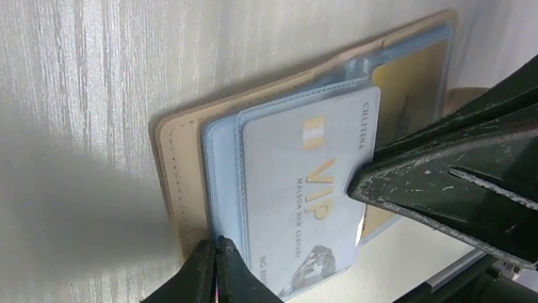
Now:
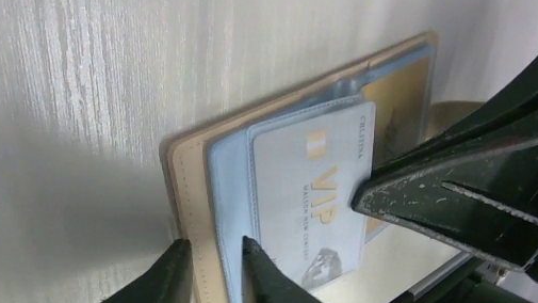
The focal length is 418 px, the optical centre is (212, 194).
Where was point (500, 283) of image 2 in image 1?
[515, 279]
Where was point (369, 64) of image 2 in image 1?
[383, 43]
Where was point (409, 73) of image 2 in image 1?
[426, 54]
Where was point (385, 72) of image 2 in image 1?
[400, 51]
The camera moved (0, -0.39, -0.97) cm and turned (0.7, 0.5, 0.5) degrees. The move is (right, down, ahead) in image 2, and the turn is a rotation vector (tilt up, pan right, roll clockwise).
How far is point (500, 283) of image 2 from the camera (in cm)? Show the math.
In image 1: (515, 279)
Lens distortion: too large to triangulate
Depth by eye ≈ 42.4 cm
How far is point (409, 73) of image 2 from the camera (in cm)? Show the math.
In image 1: (426, 54)
Lens distortion: small
Without the rotation = (426, 54) rotated by (-0.7, -0.5, -0.5) degrees = (419, 58)
Shift in y = 58 - 73 = -15 px
Pixels from centre = 58 - 194 = -136 px
Depth = (focal length * move down - pixels from centre * move ahead) / shift = (418 * (-0.39) - (-136) * (-0.97)) / (-15) = (-163.02 - 131.92) / (-15) = -294.94 / (-15) = 19.7 cm
